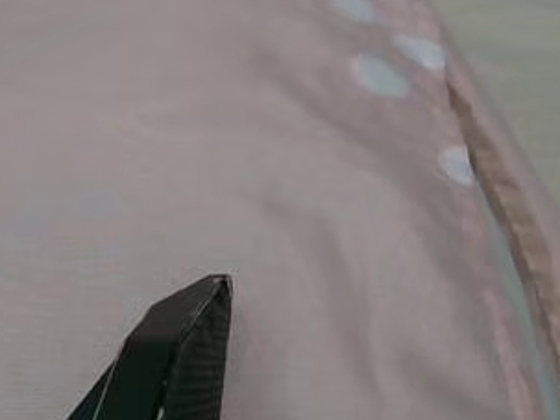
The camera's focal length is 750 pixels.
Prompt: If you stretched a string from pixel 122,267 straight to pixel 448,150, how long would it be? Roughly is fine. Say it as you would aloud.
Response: nine centimetres

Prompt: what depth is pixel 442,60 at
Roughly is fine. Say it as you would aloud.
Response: twenty-four centimetres

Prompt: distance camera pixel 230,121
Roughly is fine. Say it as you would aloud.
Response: seventeen centimetres

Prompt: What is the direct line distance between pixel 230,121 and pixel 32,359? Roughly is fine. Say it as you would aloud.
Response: seven centimetres

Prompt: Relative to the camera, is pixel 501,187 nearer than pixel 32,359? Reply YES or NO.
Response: NO

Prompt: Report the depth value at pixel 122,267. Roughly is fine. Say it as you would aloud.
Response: fourteen centimetres

